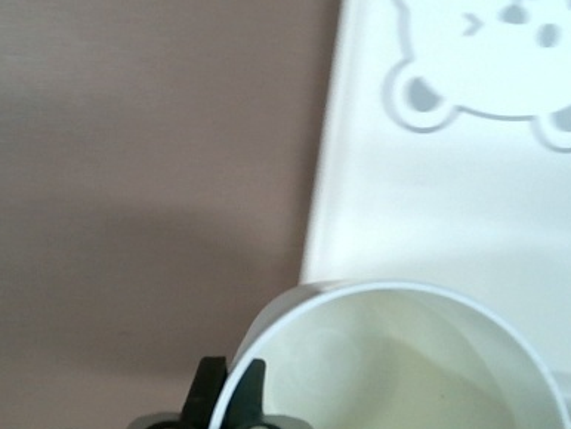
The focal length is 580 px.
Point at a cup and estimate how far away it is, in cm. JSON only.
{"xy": [403, 363], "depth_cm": 19.2}
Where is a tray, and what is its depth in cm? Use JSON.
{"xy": [528, 133], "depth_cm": 23.8}
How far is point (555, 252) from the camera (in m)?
0.245
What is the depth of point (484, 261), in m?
0.246
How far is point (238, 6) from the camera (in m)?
0.234
